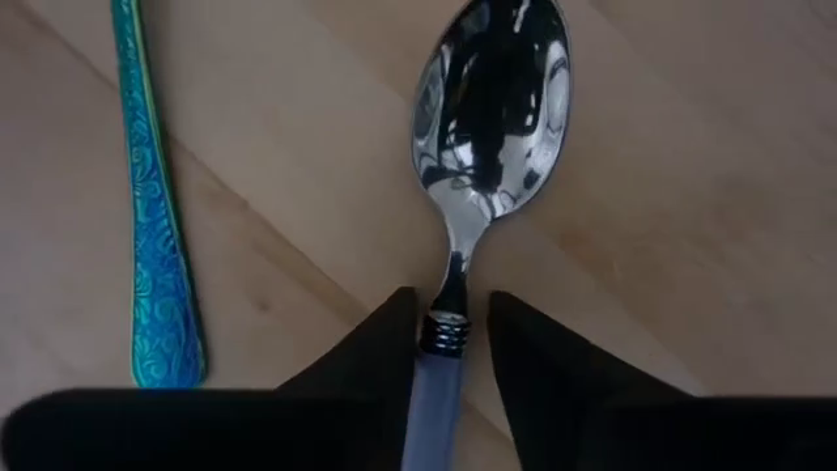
**Which is more near to the fingers, the silver spoon located at (491, 106) or the teal-handled spoon located at (156, 224)?**
the silver spoon

